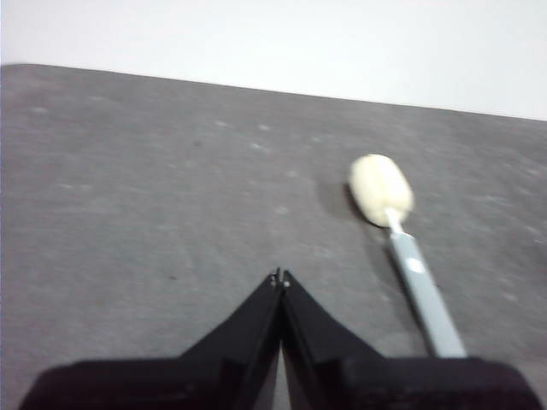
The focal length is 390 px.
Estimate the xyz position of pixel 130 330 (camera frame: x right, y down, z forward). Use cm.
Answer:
(-9.5, 7.9, 24.6)

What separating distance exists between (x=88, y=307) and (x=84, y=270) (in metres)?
0.037

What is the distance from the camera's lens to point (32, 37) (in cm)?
62.3

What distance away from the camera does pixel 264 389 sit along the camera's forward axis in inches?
3.90

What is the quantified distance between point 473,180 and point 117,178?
0.438 metres

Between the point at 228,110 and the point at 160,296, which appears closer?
the point at 160,296

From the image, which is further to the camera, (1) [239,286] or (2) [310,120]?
(2) [310,120]

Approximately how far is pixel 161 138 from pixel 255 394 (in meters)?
0.444

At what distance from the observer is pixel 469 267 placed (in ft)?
1.172

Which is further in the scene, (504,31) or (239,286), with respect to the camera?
(504,31)

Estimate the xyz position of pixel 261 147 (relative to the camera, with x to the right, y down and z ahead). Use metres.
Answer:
(-0.024, -0.077, 0.509)

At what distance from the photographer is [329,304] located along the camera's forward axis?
29.2cm

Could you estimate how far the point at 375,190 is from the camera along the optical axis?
0.385 m

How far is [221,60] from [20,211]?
445 millimetres

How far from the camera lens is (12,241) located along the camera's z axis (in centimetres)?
29.8

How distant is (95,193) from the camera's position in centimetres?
36.7

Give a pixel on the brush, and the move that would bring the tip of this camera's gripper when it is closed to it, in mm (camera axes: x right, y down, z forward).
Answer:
[402, 240], offset (107, 4, 208)

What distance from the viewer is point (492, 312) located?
31.2 centimetres
